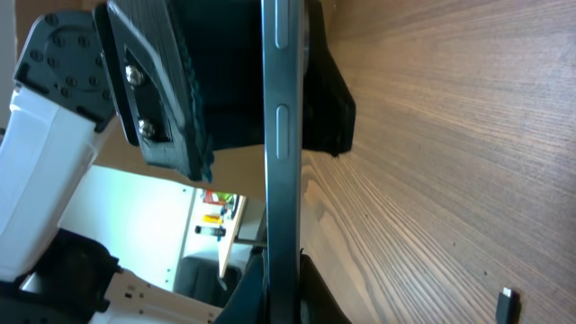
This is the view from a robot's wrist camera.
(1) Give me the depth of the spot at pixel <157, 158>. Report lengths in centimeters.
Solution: 11.4
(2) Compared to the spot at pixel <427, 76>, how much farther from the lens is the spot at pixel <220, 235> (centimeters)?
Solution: 197.6
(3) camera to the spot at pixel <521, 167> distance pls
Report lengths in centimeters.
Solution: 25.7
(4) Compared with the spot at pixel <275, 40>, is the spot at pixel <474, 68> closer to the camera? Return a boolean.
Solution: False
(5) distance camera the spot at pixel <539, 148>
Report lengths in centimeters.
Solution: 24.6
